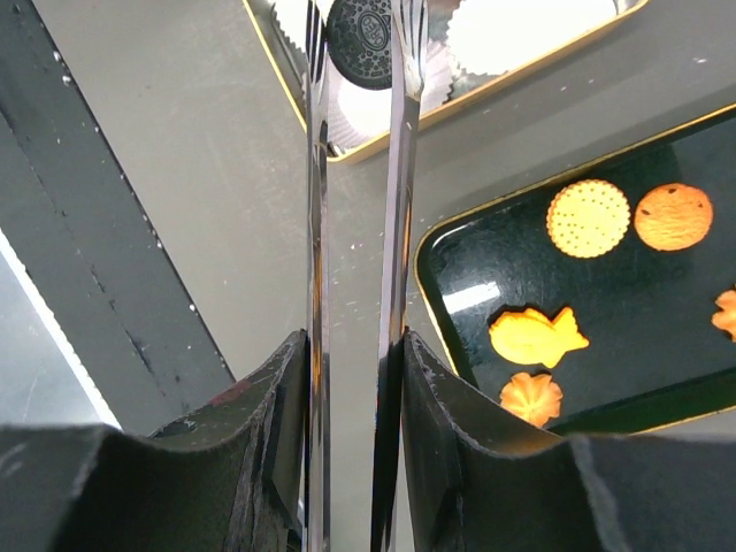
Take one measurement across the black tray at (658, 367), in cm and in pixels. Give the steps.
Physical size ≈ 17.9 cm
Edges: (568, 173), (668, 423)
Size in the image = sqrt((668 - 568)^2 + (423 - 173)^2) = 269 px
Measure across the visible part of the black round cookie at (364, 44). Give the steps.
Physical size ≈ 2.0 cm
Edges: (328, 44), (390, 44)
Size in the image = 390 - 328 = 62 px
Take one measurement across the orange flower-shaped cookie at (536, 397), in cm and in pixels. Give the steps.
Physical size ≈ 3.9 cm
Edges: (509, 383), (559, 409)
Size in the image = sqrt((559 - 509)^2 + (409 - 383)^2) = 56 px
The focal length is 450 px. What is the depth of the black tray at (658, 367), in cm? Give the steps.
Depth = focal length * physical size / size in the image = 450 * 17.9 / 269 = 29.9 cm
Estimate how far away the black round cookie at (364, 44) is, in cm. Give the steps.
Depth = focal length * physical size / size in the image = 450 * 2.0 / 62 = 14.5 cm
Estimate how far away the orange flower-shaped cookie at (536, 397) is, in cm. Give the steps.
Depth = focal length * physical size / size in the image = 450 * 3.9 / 56 = 31.3 cm
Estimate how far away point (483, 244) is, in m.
0.304
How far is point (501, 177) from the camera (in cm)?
29.5
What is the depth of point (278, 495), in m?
0.086
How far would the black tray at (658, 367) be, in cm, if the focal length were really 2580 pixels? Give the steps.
Depth = focal length * physical size / size in the image = 2580 * 17.9 / 269 = 171.7 cm
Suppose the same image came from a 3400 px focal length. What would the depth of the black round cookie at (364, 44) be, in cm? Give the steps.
Depth = focal length * physical size / size in the image = 3400 * 2.0 / 62 = 109.7 cm
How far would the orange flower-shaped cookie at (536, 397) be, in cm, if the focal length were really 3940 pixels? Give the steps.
Depth = focal length * physical size / size in the image = 3940 * 3.9 / 56 = 274.4 cm
